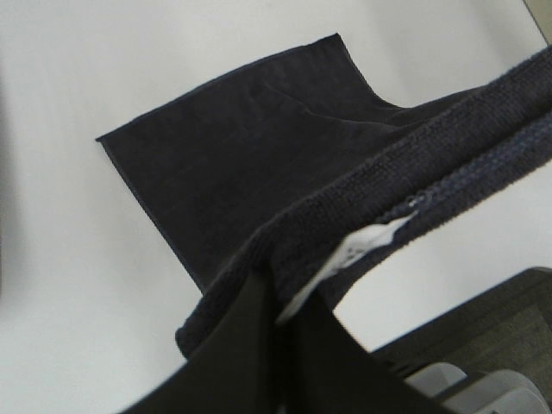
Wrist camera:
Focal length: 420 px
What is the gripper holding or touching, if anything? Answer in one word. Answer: Cloth
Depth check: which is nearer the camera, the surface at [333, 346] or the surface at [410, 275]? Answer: surface at [333, 346]
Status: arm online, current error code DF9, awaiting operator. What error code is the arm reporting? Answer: The arm is reporting error code DF9.
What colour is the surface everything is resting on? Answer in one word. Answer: White
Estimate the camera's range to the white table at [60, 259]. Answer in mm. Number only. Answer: 420
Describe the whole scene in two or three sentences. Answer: A dark cloth lies on a white surface, with part of it lifted up close to the camera. A dark, blurry shape is at the bottom of the view. In the lower right corner there is a dark area with some pale grey and white parts.
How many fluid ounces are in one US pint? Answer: There are 16 US fluid ounces in one US pint.
